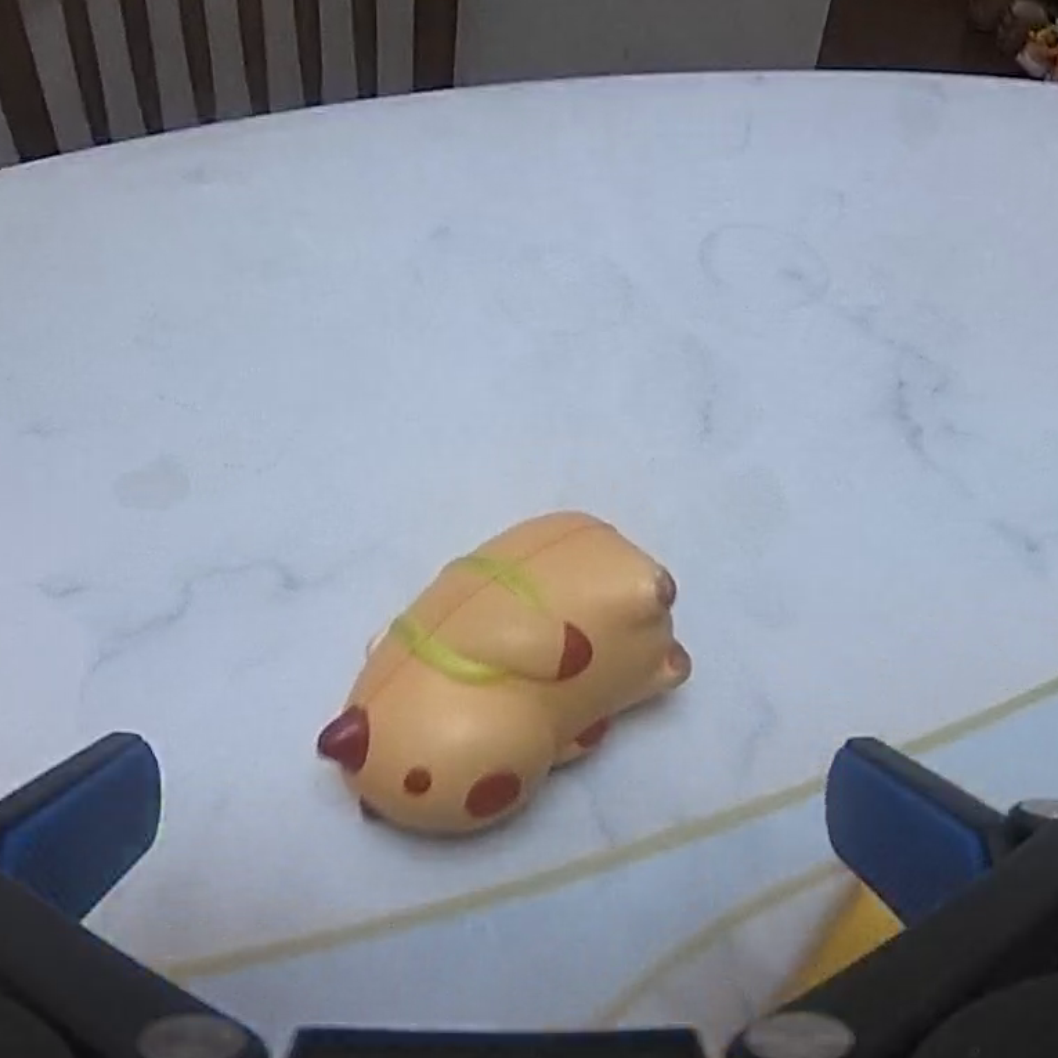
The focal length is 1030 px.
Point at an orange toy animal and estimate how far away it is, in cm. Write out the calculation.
Location: (502, 675)
Endpoints: (353, 787), (651, 557)
Size in pixels = sqrt((651 - 353)^2 + (787 - 557)^2) = 376 px
Real size: about 7.3 cm
Distance = focal length * real size / size in pixels = 1030 * 7.3 / 376 = 20.0 cm
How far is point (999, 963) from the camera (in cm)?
6.7
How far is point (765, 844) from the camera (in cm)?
21.4
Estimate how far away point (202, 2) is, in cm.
83.1
